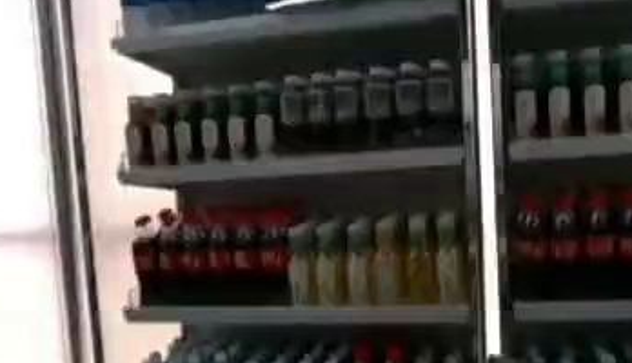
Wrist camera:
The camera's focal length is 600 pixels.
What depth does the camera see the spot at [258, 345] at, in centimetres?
about 164.1cm
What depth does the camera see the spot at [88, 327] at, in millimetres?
about 2356mm
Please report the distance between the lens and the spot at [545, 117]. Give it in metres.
about 1.348m
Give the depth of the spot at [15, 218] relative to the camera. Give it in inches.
about 97.8in
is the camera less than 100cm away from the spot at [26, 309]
no
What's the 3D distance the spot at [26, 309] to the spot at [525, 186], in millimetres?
about 2015mm
